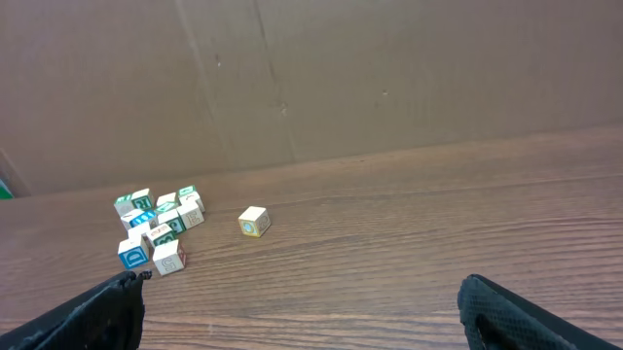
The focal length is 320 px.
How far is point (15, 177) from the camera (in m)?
0.826
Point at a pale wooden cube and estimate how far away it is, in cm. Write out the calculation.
Pixel: (254, 220)
Edges: (243, 233), (266, 209)
Size in the image = √((266 − 243)² + (233 − 209)²) = 33 px
Real size ≈ 4.8 cm
Distance = focal length × real size ÷ size in the image = 320 × 4.8 ÷ 33 = 46.5 cm
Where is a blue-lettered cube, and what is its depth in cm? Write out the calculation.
Pixel: (132, 253)
Edges: (128, 239), (139, 266)
Size in the image = √((139 − 128)² + (266 − 239)²) = 29 px
Real size ≈ 4.0 cm
Distance = focal length × real size ÷ size in the image = 320 × 4.0 ÷ 29 = 44.1 cm
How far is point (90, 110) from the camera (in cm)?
68.8
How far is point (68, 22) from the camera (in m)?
0.598
